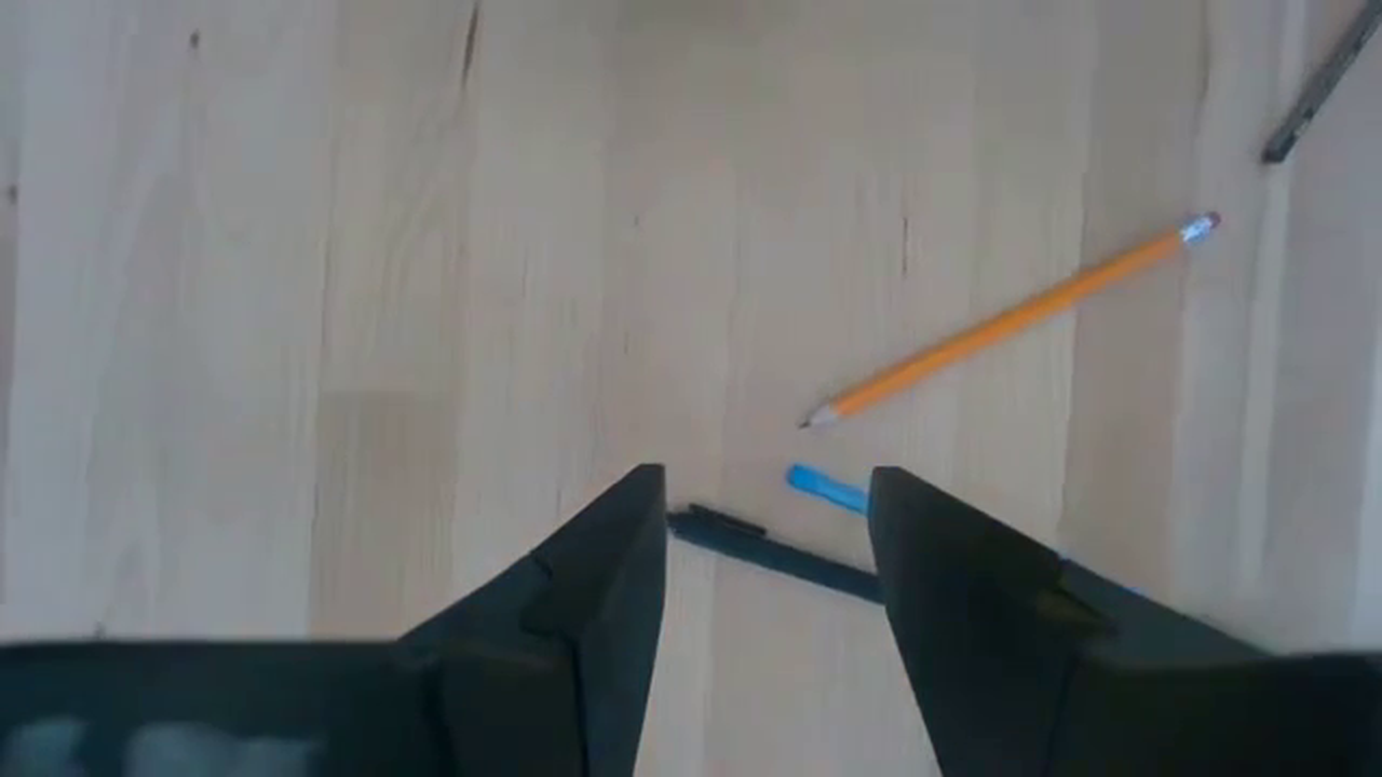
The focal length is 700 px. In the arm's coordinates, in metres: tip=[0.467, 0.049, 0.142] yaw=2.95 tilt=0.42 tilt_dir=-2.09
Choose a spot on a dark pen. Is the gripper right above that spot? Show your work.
Dark pen: at (769, 553)
Going straight down, the gripper lands at: (668, 451)
Gap right in the picture ≈ 0.038 m
Gap up in the picture ≈ -0.037 m
Picture right, in the arm's axes = (cos(yaw), sin(yaw)) = (cos(2.95), sin(2.95)) = (-0.982, 0.190)
Picture up, in the arm's axes = (-sin(yaw), cos(yaw)) = (-0.190, -0.982)
Move = gap right × picture right + gap up × picture up = 0.038 × (-0.982, 0.190) + (-0.037) × (-0.190, -0.982) = (-0.030, 0.044) m
New position = tip + move = (0.467, 0.049) + (-0.030, 0.044) = (0.437, 0.093) m
Distance to move = √((-0.030)² + 0.044²) = 0.053 m
Lined up (within 0.02 m)? 0.053 ≥ 0.02, so no
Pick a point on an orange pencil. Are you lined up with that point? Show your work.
Orange pencil: at (1011, 320)
Going straight down, the gripper lands at: (668, 451)
Gap right in the picture ≈ 0.134 m
Gap up in the picture ≈ 0.050 m
Picture right, in the arm's axes = (cos(yaw), sin(yaw)) = (cos(2.95), sin(2.95)) = (-0.982, 0.190)
Picture up, in the arm's axes = (-sin(yaw), cos(yaw)) = (-0.190, -0.982)
Move = gap right × picture right + gap up × picture up = 0.134 × (-0.982, 0.190) + 0.050 × (-0.190, -0.982) = (-0.141, -0.024) m
New position = tip + move = (0.467, 0.049) + (-0.141, -0.024) = (0.326, 0.025) m
Distance to move = √((-0.141)² + (-0.024)²) = 0.143 m
Lined up (within 0.02 m)? 0.143 ≥ 0.02, so no
